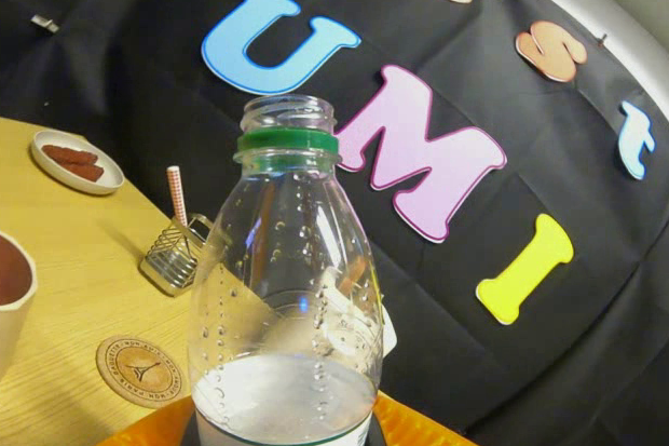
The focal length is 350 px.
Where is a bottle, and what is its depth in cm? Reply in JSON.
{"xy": [284, 347], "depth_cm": 9.1}
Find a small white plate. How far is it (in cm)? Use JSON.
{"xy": [49, 136], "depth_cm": 63.1}
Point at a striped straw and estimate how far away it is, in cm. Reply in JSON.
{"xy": [174, 172], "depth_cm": 47.6}
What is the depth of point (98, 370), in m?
0.277
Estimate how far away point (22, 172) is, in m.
0.477
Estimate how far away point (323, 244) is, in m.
0.095
